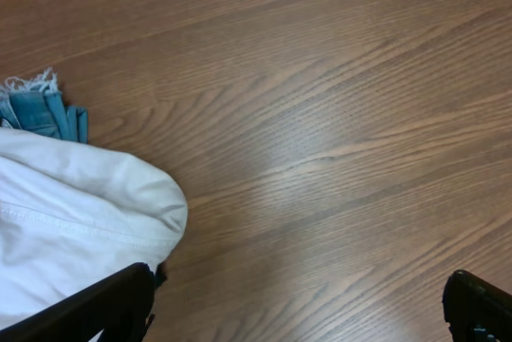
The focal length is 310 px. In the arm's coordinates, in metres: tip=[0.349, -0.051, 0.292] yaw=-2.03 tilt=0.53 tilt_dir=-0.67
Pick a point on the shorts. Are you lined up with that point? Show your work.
Shorts: pixel (74, 218)
Going straight down, the gripper lands at: (271, 212)
Gap right in the picture ≈ -0.178 m
Gap up in the picture ≈ 0.001 m
Picture right, in the arm's axes = (cos(yaw), sin(yaw)) = (cos(-2.03), sin(-2.03)) = (-0.443, -0.896)
Picture up, in the arm's axes = (-sin(yaw), cos(yaw)) = (0.896, -0.443)
Move = gap right · picture right + gap up · picture up = -0.178 · (-0.443, -0.896) + 0.001 · (0.896, -0.443) = (0.080, 0.159) m
Target = tip + move = (0.349, -0.051) + (0.080, 0.159) = (0.429, 0.108) m
Distance to move = √(0.080² + 0.159²) = 0.178 m
Lined up (within 0.02 m)? 0.178 ≥ 0.02, so no
